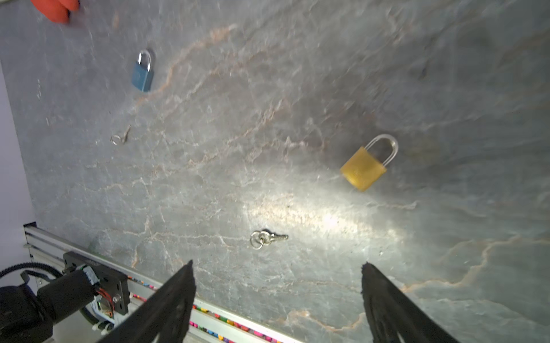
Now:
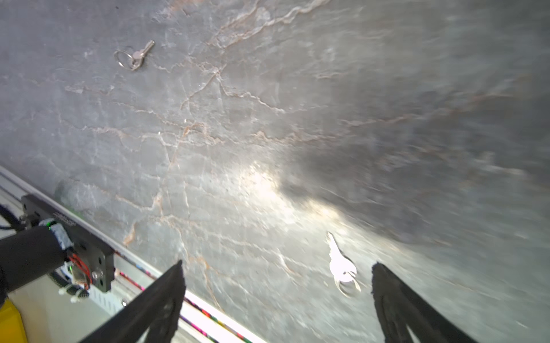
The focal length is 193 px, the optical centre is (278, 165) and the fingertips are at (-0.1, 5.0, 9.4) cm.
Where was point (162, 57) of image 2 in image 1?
[135, 132]
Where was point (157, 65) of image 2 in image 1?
[133, 137]
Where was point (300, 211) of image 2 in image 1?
[221, 201]
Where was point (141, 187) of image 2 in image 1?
[136, 218]
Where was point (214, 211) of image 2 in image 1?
[179, 219]
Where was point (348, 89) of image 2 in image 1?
[222, 124]
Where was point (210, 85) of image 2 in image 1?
[161, 141]
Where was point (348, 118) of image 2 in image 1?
[226, 139]
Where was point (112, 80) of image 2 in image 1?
[112, 153]
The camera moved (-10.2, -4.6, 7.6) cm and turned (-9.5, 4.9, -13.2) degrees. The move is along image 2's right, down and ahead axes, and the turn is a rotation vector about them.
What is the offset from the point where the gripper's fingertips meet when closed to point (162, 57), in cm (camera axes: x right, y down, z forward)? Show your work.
Match in image 1: (135, 132)
Lens distortion: small
With the camera's turn undone = (135, 132) rotated by (9.5, -4.9, 13.2) degrees = (115, 55)
Shift in x = 115 - 162 = -47 px
Pixels from centre = 115 - 278 = -163 px
Depth = (focal length * move right - pixels from centre * move ahead) / shift = (193 * (-10.2) - (-163) * 7.6) / (-47) = (-1968.6 - (-1238.8)) / (-47) = -729.8 / (-47) = 15.5 cm
Right of the camera: about -9.3 cm
Down from the camera: about -8.2 cm
From the fingertips = (right, down, depth) - fingertips = (-9.3, -8.2, 15.5) - (-0.1, 5.0, 9.4) = (-9.2, -13.2, 6.1) cm
Between the fingers? no
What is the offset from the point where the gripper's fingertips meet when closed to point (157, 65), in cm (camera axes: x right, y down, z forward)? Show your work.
Match in image 1: (133, 137)
Lens distortion: small
With the camera's turn undone = (133, 137) rotated by (9.5, -4.9, 13.2) degrees = (112, 61)
Shift in x = 112 - 157 = -45 px
Pixels from centre = 112 - 278 = -166 px
Depth = (focal length * move right - pixels from centre * move ahead) / shift = (193 * (-10.2) - (-166) * 7.6) / (-45) = (-1968.6 - (-1261.6)) / (-45) = -707 / (-45) = 15.7 cm
Right of the camera: about -9.8 cm
Down from the camera: about -7.7 cm
From the fingertips = (right, down, depth) - fingertips = (-9.8, -7.7, 15.7) - (-0.1, 5.0, 9.4) = (-9.7, -12.7, 6.3) cm
Between the fingers? no
